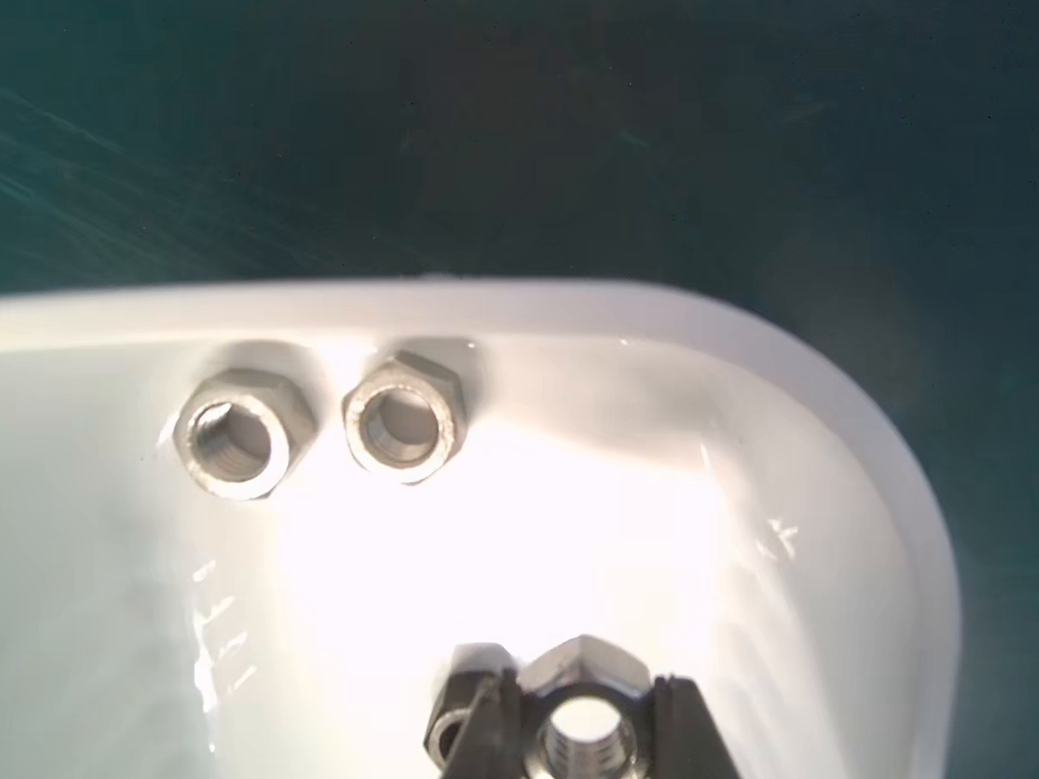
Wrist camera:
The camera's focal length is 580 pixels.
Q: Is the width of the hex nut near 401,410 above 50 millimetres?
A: No.
